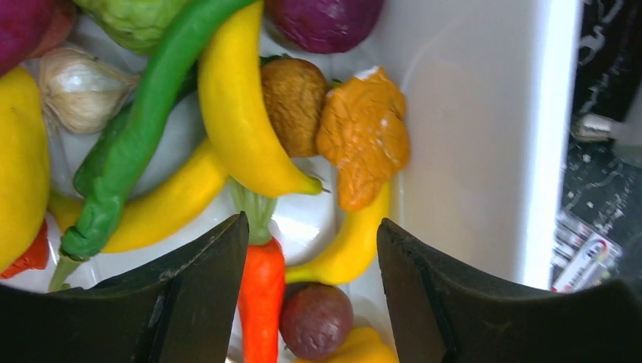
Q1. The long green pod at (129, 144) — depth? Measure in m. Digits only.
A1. 0.180

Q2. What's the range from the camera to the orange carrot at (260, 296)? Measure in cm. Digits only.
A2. 23.4

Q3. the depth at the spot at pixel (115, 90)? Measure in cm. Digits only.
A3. 19.8

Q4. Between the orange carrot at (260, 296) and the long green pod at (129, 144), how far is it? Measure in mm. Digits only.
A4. 132

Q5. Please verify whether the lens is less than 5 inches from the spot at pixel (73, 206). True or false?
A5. false

